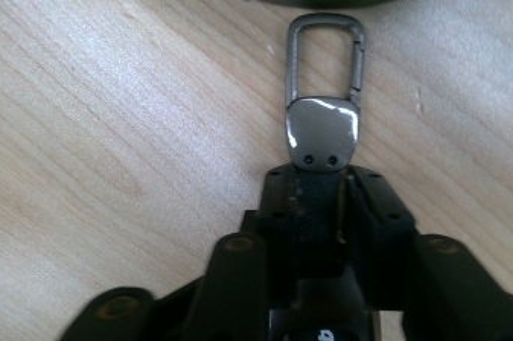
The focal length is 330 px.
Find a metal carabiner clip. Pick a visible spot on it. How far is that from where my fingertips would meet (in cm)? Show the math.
Where the fingertips would meet: at (319, 201), depth ≈ 11.2 cm
Metal carabiner clip: at (321, 119), depth ≈ 8.2 cm
Forward = object depth - fingertip depth = 8.2 - 11.2 = -3.0 cm
Right of the fingertips ≈ -0.2 cm
Down from the fingertips ≈ -2.2 cm
Straight-line distance = √(forward² + right² + down²) = √((-3.0)² + (-0.2)² + (-2.2)²) = 3.7 cm
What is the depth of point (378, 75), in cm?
9.6
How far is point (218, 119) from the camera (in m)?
0.100
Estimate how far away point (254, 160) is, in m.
0.104
